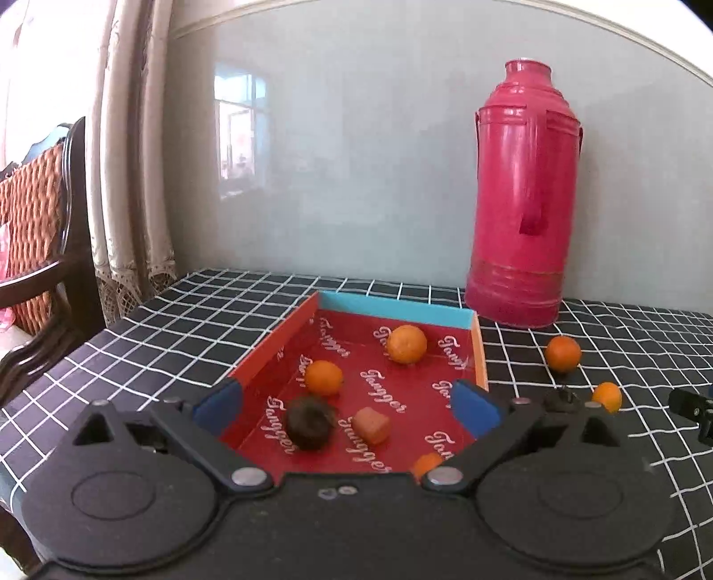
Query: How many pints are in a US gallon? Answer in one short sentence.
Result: There are eight pints in a US gallon.
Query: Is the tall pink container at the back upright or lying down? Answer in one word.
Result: Upright
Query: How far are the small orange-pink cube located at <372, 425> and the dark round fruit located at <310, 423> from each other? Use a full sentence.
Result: distance from the small orange-pink cube located at <372, 425> to the dark round fruit located at <310, 423> is roughly 4.3 cm
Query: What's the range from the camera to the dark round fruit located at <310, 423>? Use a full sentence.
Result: In this image, the depth of the dark round fruit located at <310, 423> is roughly 21.4 cm.
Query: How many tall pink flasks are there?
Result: Just one
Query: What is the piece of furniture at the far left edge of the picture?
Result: A chair with a woven back
